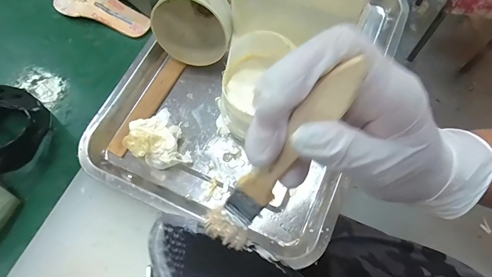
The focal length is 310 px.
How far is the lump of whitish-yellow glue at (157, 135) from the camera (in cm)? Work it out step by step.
Edge pixels: (142, 118), (162, 169)
True span across the line of sight ≈ 6.0 cm
Span in the image = √((162 − 142)² + (169 − 118)²) = 55 px
Depth = focal length × true span ÷ span in the image = 310 × 6.0 ÷ 55 = 33.8 cm
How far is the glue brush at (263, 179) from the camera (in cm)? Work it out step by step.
Edge pixels: (365, 58), (214, 238)
True span across the line of sight ≈ 12.8 cm
Span in the image = √((365 − 214)² + (238 − 58)²) = 235 px
Depth = focal length × true span ÷ span in the image = 310 × 12.8 ÷ 235 = 16.9 cm
